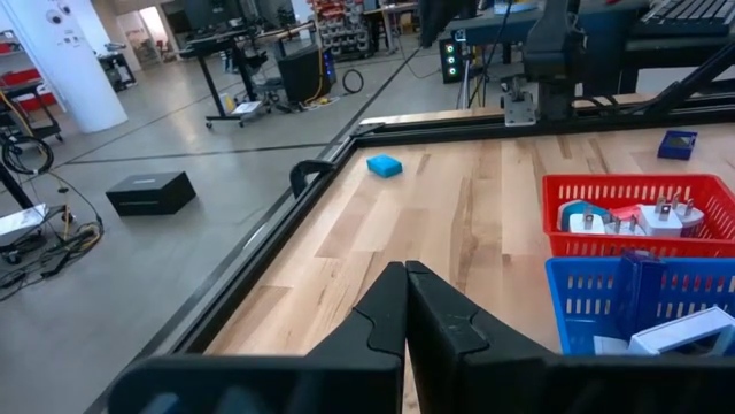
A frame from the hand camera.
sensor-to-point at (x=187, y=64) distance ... 6104 mm
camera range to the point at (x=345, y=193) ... 585 mm
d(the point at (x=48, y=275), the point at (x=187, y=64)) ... 4950 mm
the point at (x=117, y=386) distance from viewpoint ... 35 mm
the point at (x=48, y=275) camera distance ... 2170 mm
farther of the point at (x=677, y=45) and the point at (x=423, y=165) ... The point at (x=677, y=45)
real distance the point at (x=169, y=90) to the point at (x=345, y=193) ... 5859 mm
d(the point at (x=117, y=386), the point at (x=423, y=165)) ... 599 mm
